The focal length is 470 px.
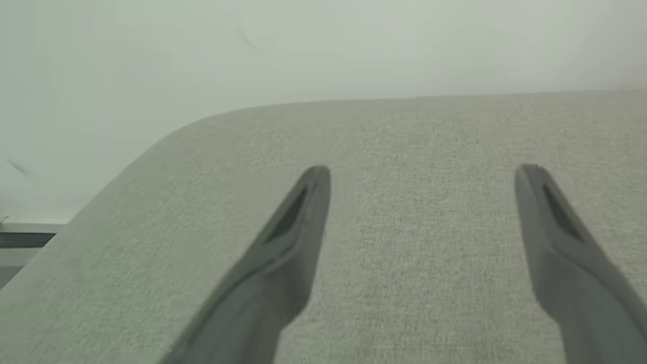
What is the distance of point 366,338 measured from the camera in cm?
21.2

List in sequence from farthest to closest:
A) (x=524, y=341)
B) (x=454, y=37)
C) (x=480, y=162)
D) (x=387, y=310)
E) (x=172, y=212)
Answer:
(x=454, y=37)
(x=172, y=212)
(x=480, y=162)
(x=387, y=310)
(x=524, y=341)

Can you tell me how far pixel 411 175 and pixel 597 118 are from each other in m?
0.15

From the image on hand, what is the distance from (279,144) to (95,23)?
0.41 metres

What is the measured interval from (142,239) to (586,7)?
1.605 feet

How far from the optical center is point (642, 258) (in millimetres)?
201

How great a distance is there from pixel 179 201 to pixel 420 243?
0.621 ft

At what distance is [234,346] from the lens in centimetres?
7.1

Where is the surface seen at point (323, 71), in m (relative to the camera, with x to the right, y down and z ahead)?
(0.002, -0.143, 0.599)

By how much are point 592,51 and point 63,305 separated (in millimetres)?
546

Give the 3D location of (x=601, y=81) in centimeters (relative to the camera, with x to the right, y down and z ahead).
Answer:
(33.4, -12.3, 50.0)

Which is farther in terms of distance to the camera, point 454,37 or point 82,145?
point 82,145

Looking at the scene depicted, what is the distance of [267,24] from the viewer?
58.6cm

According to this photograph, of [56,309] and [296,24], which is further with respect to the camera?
[296,24]

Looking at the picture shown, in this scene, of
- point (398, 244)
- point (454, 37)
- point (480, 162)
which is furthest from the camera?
point (454, 37)

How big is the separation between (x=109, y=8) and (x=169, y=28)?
0.262ft

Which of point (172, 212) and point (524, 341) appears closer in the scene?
point (524, 341)

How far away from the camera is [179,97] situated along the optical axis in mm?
684

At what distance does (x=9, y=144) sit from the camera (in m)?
0.83

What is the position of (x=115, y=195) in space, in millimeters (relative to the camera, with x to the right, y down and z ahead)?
(-162, 10, 403)

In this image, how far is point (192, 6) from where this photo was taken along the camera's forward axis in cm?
60.2

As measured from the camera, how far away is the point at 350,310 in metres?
0.23

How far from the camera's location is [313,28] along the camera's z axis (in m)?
0.57
